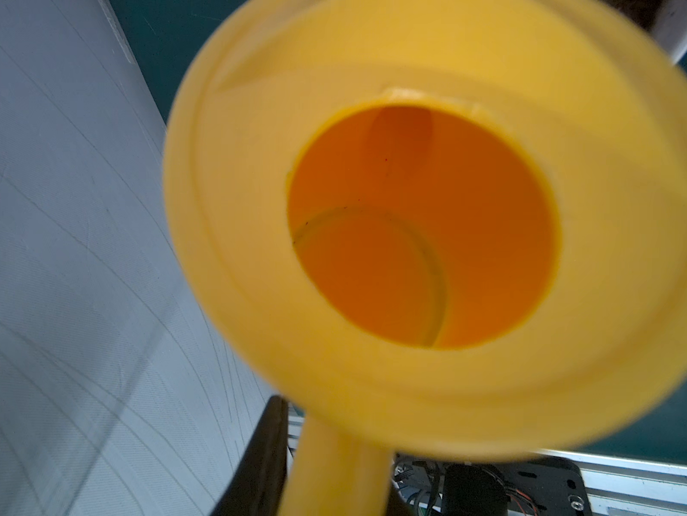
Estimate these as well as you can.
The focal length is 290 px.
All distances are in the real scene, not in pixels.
[INFO] Euclidean the spot at pixel 28,187–the spot at pixel 171,436: 320 mm
[INFO] farther of the spot at pixel 94,74 and the spot at pixel 28,187: the spot at pixel 94,74
[INFO] more remote of the spot at pixel 244,382 and the spot at pixel 655,418: the spot at pixel 244,382
